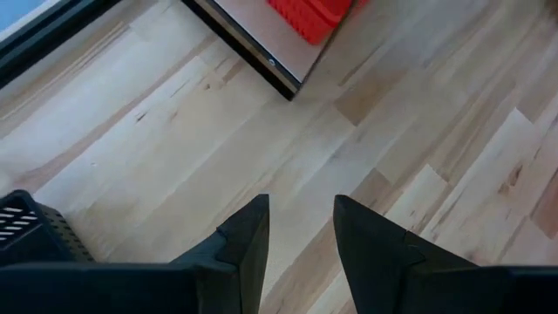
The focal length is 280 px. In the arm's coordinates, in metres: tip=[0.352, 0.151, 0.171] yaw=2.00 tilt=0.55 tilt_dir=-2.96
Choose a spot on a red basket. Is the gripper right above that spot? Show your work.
Red basket: at (312, 16)
Spot straight below the gripper: (264, 211)
Gap right in the image: about 0.031 m
Gap up in the image: about 0.162 m
Image right, in the arm's axes = (cos(yaw), sin(yaw)) = (cos(2.00), sin(2.00)) = (-0.416, 0.909)
Image up, in the arm's axes = (-sin(yaw), cos(yaw)) = (-0.909, -0.416)
Move = gap right * image right + gap up * image up = 0.031 * (-0.416, 0.909) + 0.162 * (-0.909, -0.416) = (-0.160, -0.039) m
Goal = tip + move = (0.352, 0.151) + (-0.160, -0.039) = (0.192, 0.112) m
Length of the move = sqrt((-0.160)^2 + (-0.039)^2) = 0.165 m
Lined up (within 0.02 m)? 0.165 >= 0.02, so no
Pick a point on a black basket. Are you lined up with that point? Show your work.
Black basket: at (39, 239)
Spot straight below the gripper: (264, 211)
Gap right in the image: about -0.204 m
Gap up in the image: about -0.026 m
Image right, in the arm's axes = (cos(yaw), sin(yaw)) = (cos(2.00), sin(2.00)) = (-0.416, 0.909)
Image up, in the arm's axes = (-sin(yaw), cos(yaw)) = (-0.909, -0.416)
Move = gap right * image right + gap up * image up = -0.204 * (-0.416, 0.909) + (-0.026) * (-0.909, -0.416) = (0.108, -0.175) m
Goal = tip + move = (0.352, 0.151) + (0.108, -0.175) = (0.460, -0.024) m
Length of the move = sqrt(0.108^2 + (-0.175)^2) = 0.206 m
Lined up (within 0.02 m)? 0.206 >= 0.02, so no
